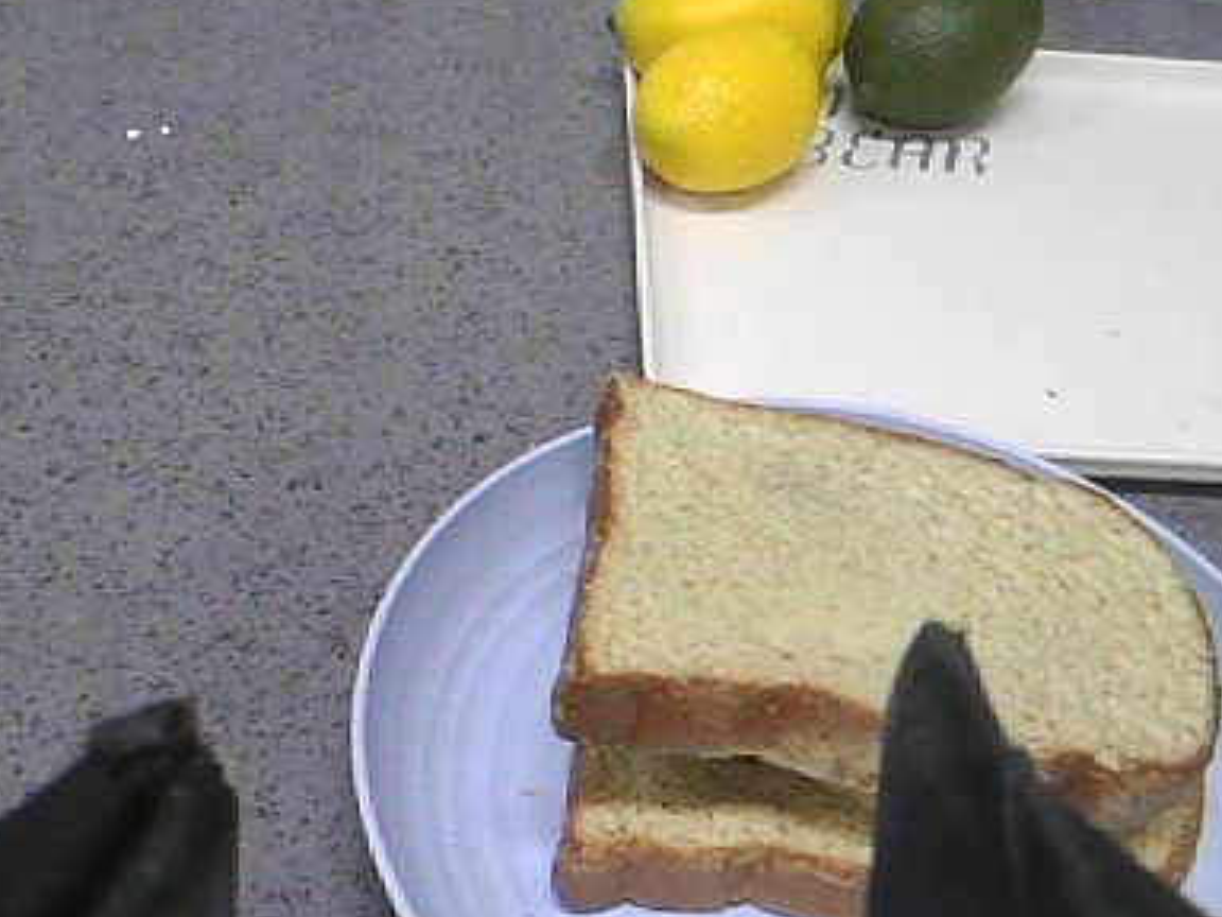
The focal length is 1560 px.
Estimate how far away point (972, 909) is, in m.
0.101
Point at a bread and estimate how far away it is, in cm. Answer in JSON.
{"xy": [771, 549], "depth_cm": 34.7}
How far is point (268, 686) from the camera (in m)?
0.379
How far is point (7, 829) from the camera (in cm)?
9.2
